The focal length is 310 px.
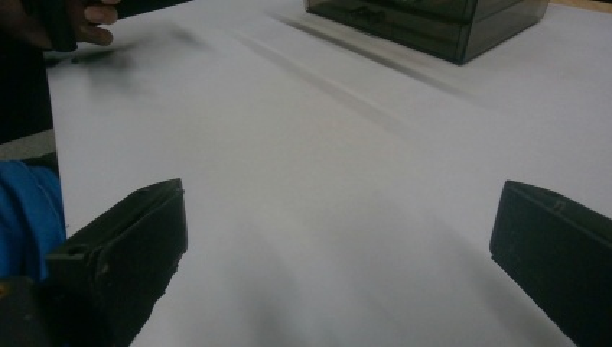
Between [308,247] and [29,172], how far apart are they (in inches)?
10.79

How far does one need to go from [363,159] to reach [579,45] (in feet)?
0.794

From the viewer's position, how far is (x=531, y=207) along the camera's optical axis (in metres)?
0.074

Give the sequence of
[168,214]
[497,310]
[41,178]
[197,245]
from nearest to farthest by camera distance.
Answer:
[168,214] < [497,310] < [197,245] < [41,178]

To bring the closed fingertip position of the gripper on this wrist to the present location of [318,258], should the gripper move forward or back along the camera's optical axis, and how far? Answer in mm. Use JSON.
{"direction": "forward", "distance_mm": 42}

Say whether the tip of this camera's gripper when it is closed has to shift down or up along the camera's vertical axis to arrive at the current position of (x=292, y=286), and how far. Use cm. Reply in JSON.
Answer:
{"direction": "down", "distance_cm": 4.6}

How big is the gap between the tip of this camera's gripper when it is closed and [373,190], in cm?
7.6

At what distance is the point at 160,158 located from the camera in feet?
0.739

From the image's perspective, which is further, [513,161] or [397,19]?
[397,19]

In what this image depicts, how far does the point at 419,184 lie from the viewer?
0.595ft

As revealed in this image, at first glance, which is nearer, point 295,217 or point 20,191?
point 295,217

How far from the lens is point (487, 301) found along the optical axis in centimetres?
13.1

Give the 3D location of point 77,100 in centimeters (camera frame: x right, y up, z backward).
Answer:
(-22.4, 7.1, -30.6)

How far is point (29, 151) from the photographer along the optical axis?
1261 mm

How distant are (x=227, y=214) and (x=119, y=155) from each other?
11.5 centimetres

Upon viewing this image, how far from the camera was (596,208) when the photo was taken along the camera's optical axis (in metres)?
0.157

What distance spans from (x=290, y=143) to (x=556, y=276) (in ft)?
0.560

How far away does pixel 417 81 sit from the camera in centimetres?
26.2

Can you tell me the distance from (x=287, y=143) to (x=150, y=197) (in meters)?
0.150

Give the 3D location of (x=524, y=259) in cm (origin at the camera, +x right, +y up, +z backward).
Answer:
(5.5, -2.1, -7.7)

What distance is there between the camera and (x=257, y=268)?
154 mm

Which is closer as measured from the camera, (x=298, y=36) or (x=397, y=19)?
(x=397, y=19)

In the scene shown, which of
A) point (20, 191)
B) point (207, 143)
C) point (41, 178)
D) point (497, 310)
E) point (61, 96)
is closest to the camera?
point (497, 310)

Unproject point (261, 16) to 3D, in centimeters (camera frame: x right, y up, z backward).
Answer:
(-5.8, 21.0, -42.0)

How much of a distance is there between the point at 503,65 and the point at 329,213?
0.701ft

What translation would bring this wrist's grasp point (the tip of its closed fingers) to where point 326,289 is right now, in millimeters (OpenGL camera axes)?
(1, -46, -30)

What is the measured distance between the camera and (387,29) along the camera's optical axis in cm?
32.1
